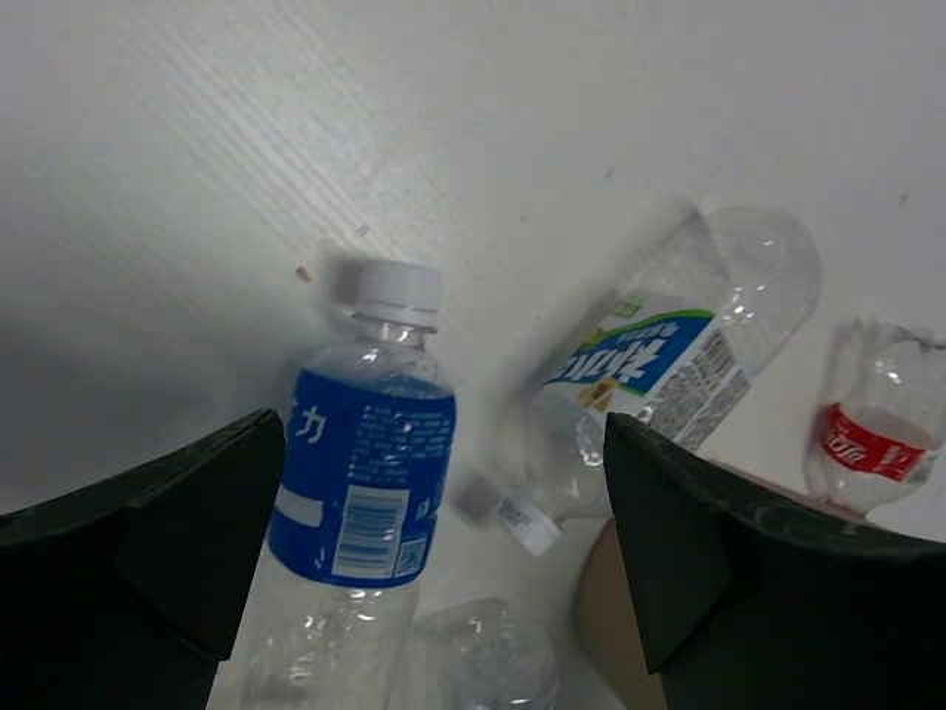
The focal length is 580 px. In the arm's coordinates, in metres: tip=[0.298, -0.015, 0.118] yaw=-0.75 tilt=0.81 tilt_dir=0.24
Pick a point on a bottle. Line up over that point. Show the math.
Bottle: at (370, 429)
Going straight down, the gripper lands at: (364, 376)
Gap right in the picture ≈ -0.002 m
Gap up in the picture ≈ -0.015 m
Picture right, in the arm's axes = (cos(yaw), sin(yaw)) = (cos(-0.75), sin(-0.75)) = (0.732, -0.682)
Picture up, in the arm's axes = (-sin(yaw), cos(yaw)) = (0.682, 0.732)
Move = gap right · picture right + gap up · picture up = -0.002 · (0.732, -0.682) + (-0.015) · (0.682, 0.732) = (-0.012, -0.010) m
Target = tip + move = (0.298, -0.015) + (-0.012, -0.010) = (0.286, -0.025) m
Length of the move = √((-0.012)² + (-0.010)²) = 0.016 m
Lined up already (within 0.02 m)? 0.016 < 0.02, so yes
